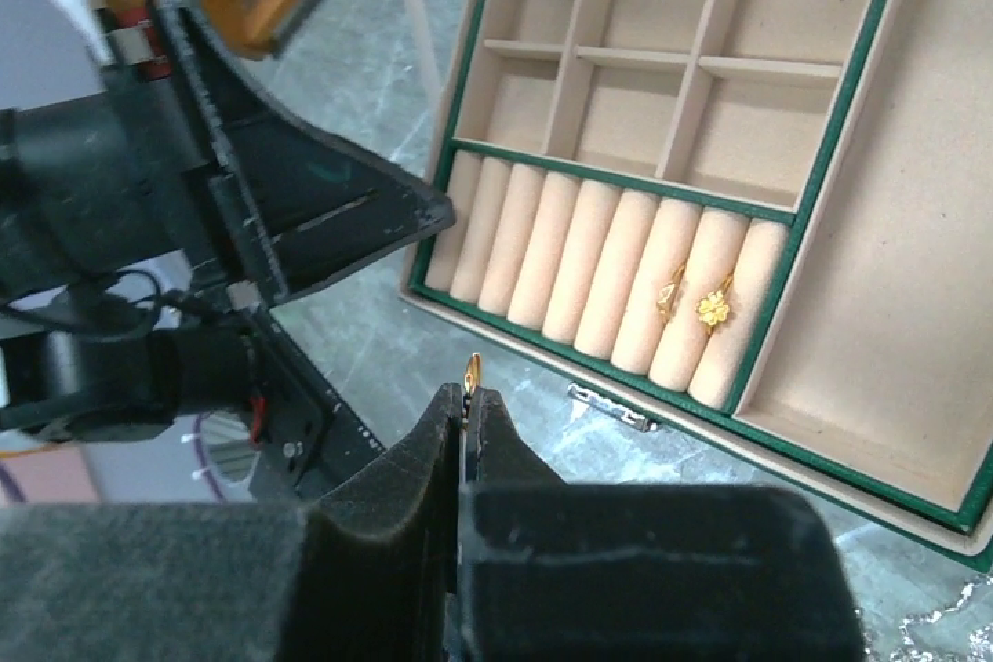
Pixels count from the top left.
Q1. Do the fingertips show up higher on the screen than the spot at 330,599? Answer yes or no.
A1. Yes

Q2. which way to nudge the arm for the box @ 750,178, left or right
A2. right

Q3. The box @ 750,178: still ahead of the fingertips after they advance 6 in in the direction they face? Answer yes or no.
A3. No

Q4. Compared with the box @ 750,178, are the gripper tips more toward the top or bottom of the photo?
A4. Bottom

